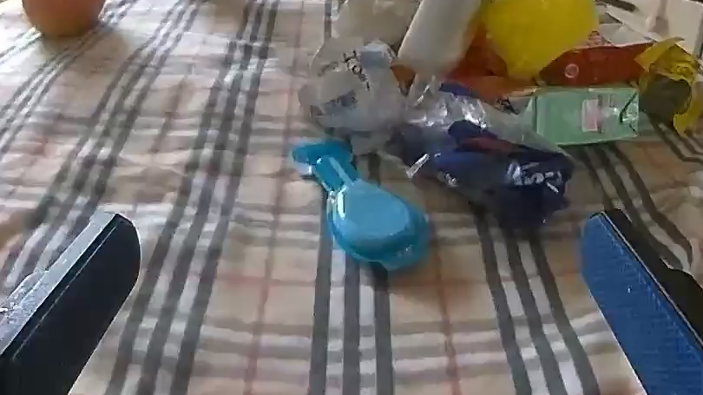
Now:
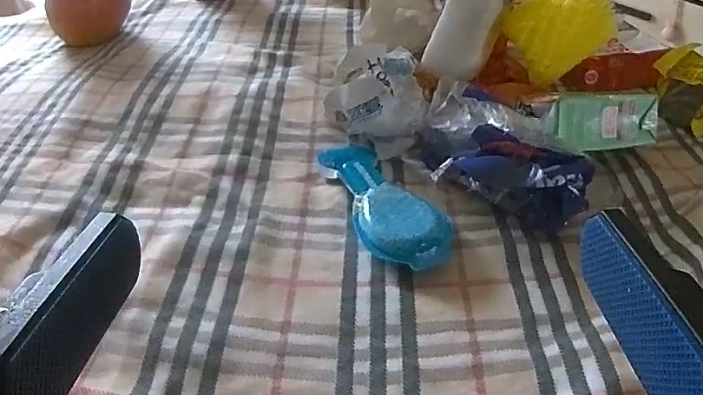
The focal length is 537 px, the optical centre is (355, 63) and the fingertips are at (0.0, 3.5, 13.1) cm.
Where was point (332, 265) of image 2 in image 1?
[306, 263]
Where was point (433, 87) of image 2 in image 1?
[410, 80]
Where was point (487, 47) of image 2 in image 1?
[466, 40]
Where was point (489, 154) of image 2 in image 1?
[466, 151]
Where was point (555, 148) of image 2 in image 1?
[533, 145]
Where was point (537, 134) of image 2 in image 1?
[515, 131]
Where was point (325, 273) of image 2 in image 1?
[299, 271]
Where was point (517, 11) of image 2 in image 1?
[497, 4]
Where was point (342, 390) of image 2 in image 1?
[315, 392]
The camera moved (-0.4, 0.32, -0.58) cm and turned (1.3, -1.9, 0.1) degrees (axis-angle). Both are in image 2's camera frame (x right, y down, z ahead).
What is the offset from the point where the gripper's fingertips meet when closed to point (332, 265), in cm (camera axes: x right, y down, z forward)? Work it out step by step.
Match in image 1: (306, 263)
Lens distortion: small
With the camera's turn undone = (306, 263) rotated by (-1.3, 1.9, -0.1) degrees = (324, 277)
Shift in y = 277 - 265 = 12 px
Pixels from centre = 277 - 63 = 214 px
Depth = (focal length · move down - pixels from centre · move ahead) / shift = (537 · 0.32 - 214 · (-0.58)) / 12 = (171.84 - (-124.12)) / 12 = 295.96 / 12 = 24.7 cm
Right of the camera ≈ -1.1 cm
Down from the camera ≈ 9.8 cm
From the fingertips = (right, down, depth) - fingertips = (-1.1, 9.8, 24.7) - (0.0, 3.5, 13.1) = (-1.1, 6.3, 11.6) cm
Would closing now pinch that exact spot? no
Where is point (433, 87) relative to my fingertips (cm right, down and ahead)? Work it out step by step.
Match in image 1: (410, 80)
Lens distortion: small
With the camera's turn undone = (410, 80) rotated by (-1.3, 1.9, -0.1) degrees = (428, 92)
Shift in x = 428 - 433 = -5 px, too small to triangulate
Estimated depth ≈ 33.9 cm
Right of the camera = (x - centre x) · depth / focal length = (433 - 355) · 33.9 / 537 = 4.9 cm
Down from the camera = (y - centre y) · depth / focal length = (87 - 63) · 33.9 / 537 = 1.5 cm
From the fingertips = (right, down, depth) - fingertips = (4.9, 1.5, 33.9) - (0.0, 3.5, 13.1) = (4.9, -2.0, 20.8) cm
Would closing now pinch that exact spot? no
